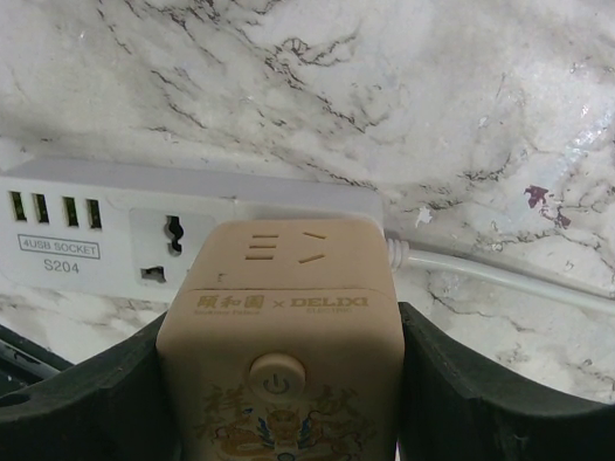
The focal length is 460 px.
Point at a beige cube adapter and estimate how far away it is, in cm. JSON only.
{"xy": [280, 344], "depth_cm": 10.1}
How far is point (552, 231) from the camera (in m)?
0.195
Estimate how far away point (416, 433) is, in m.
0.110
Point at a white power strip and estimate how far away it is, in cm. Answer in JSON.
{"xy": [113, 229], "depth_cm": 17.9}
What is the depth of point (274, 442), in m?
0.111
